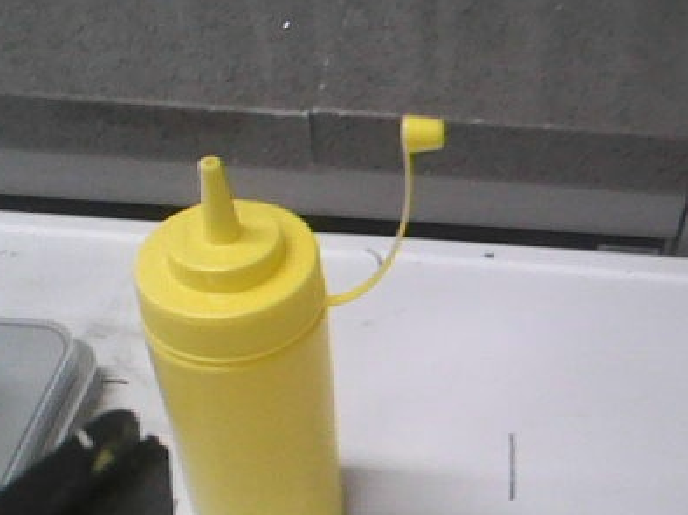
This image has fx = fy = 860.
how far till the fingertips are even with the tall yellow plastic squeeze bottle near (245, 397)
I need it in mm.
~148 millimetres.

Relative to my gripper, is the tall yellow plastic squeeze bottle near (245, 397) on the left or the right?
Left.

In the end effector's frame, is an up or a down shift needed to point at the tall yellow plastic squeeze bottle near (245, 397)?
Down.

